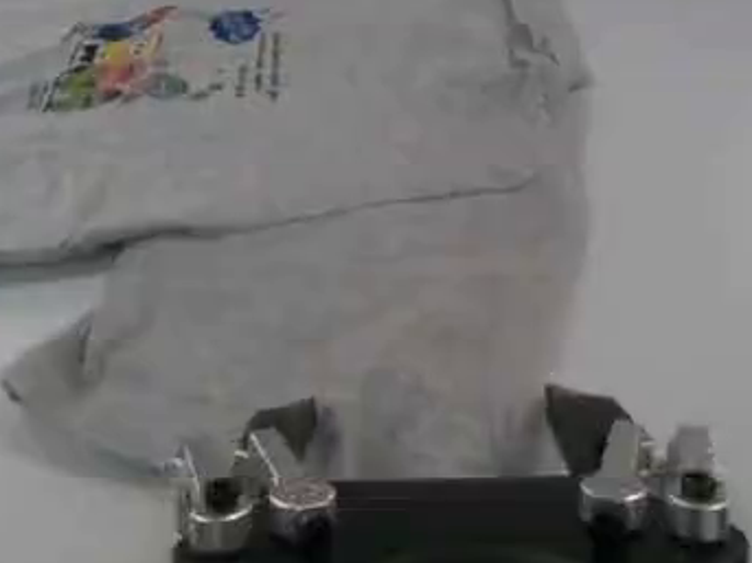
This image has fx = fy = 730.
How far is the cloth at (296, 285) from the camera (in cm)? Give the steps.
Actual size ≈ 18.2 cm
Opposite edges: (106, 285), (571, 285)
Size in the image = 571 - 106 = 465 px
Distance = focal length × actual size / size in the image = 730 × 18.2 / 465 = 28.6 cm
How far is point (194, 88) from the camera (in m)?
0.42
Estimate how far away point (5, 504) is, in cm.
22.1
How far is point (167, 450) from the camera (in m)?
0.23
